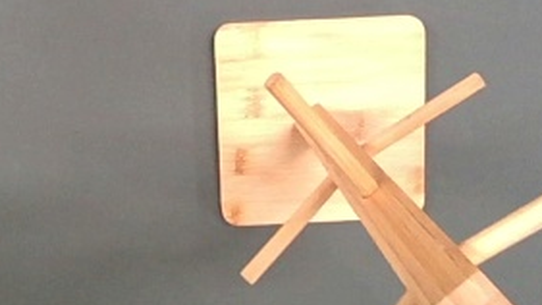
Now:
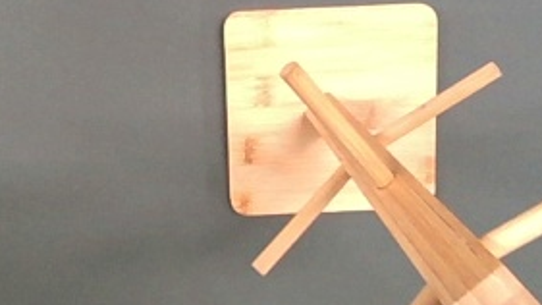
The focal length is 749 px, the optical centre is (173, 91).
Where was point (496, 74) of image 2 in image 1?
[480, 84]
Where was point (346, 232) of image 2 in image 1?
[333, 241]
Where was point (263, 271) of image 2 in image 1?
[251, 280]
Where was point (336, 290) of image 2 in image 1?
[327, 299]
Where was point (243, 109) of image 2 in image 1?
[234, 120]
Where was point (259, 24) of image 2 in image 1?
[249, 36]
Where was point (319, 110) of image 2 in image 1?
[304, 121]
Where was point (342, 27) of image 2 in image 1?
[331, 39]
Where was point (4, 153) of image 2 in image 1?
out of view
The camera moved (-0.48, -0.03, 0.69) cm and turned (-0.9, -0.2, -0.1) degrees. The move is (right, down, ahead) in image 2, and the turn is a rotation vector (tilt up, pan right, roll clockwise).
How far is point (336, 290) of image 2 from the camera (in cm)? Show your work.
Same point in image 1: (327, 299)
Lens distortion: small
With the camera's turn undone = (327, 299) rotated by (0.9, 0.2, 0.1) degrees = (329, 287)
Parallax in x = 329 - 336 = -7 px, too small to triangulate
Depth by eye ≈ 61.2 cm
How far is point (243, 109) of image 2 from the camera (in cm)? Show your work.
Same point in image 1: (234, 120)
Lens distortion: small
With the camera's turn undone = (234, 120) rotated by (0.9, 0.2, 0.1) degrees = (237, 108)
Parallax in x = 237 - 243 = -6 px, too small to triangulate
Depth by eye ≈ 57.8 cm
